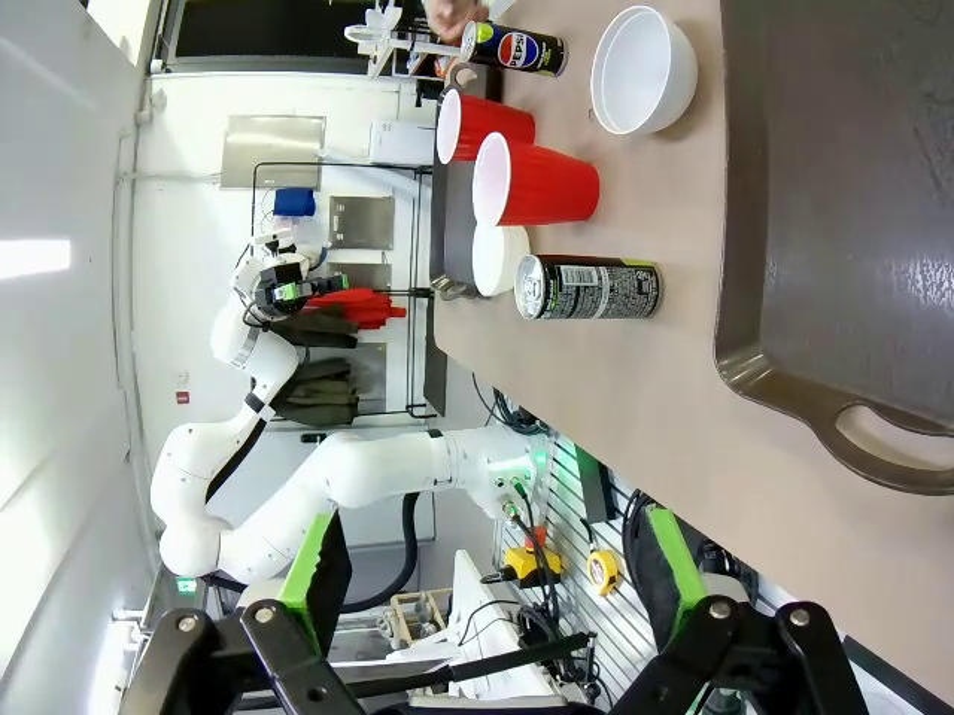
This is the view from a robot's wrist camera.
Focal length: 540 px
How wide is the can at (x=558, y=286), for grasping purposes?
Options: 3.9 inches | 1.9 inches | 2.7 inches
1.9 inches
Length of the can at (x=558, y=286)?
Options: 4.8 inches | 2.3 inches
4.8 inches
